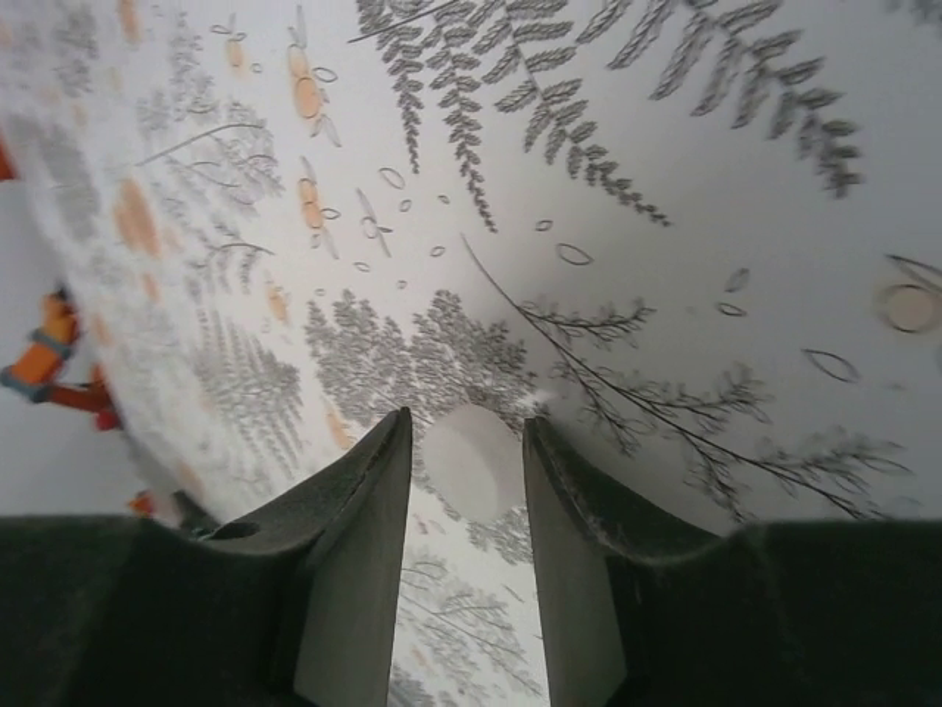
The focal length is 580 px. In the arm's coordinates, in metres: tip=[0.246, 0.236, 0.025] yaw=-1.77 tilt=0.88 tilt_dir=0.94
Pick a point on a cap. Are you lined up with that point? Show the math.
Cap: pixel (471, 460)
Spot straight below the gripper: (502, 405)
Offset right in the picture ≈ -0.010 m
Offset up in the picture ≈ -0.025 m
Picture right, in the arm's axes = (cos(yaw), sin(yaw)) = (cos(-1.77), sin(-1.77)) = (-0.198, -0.980)
Picture up, in the arm's axes = (-sin(yaw), cos(yaw)) = (0.980, -0.198)
Move = offset right × picture right + offset up × picture up = -0.010 × (-0.198, -0.980) + (-0.025) × (0.980, -0.198) = (-0.023, 0.015) m
Goal = tip + move = (0.246, 0.236) + (-0.023, 0.015) = (0.223, 0.251) m
Length of the move = √((-0.023)² + 0.015²) = 0.027 m
Lined up (within 0.02 m)? 0.027 ≥ 0.02, so no
